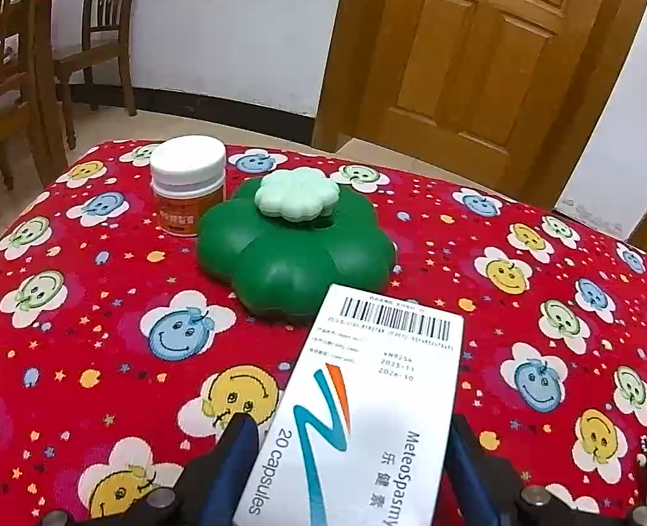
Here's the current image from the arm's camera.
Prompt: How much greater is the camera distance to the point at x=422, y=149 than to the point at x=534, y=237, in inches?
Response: ~53.3 inches

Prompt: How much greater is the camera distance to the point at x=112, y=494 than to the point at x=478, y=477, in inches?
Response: ~0.9 inches

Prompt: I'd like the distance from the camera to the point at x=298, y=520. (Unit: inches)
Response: ~3.1 inches

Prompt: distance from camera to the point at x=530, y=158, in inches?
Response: ~55.4 inches

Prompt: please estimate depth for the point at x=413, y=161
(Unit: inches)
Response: ~63.5 inches

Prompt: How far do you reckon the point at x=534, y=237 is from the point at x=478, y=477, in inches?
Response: ~8.4 inches

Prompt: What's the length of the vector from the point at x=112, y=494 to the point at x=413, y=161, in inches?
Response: ~65.5 inches

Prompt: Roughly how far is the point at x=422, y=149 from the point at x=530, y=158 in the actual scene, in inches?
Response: ~18.3 inches

